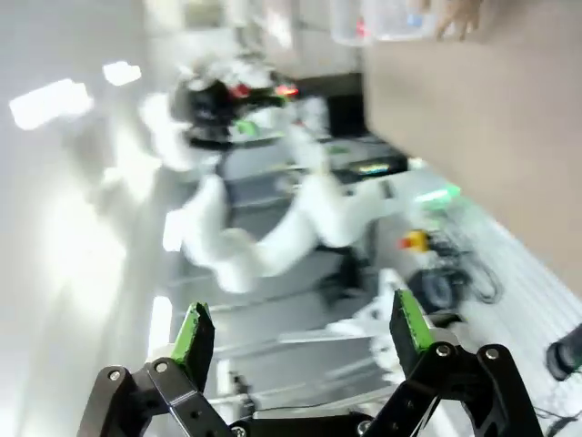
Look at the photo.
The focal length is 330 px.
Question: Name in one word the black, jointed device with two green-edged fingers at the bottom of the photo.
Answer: Gripper

Question: Under 30 centimetres from the camera, the spot near 391,18? Reply YES or NO.
Answer: NO

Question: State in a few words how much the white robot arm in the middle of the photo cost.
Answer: Can't tell from the photo

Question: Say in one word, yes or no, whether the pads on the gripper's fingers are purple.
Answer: No

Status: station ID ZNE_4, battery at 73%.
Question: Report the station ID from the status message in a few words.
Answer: Station ID ZNE_4

Question: how far between the spot near 391,18 and the point at 546,167
Report lengths in centimetres.
Answer: 46.2 centimetres

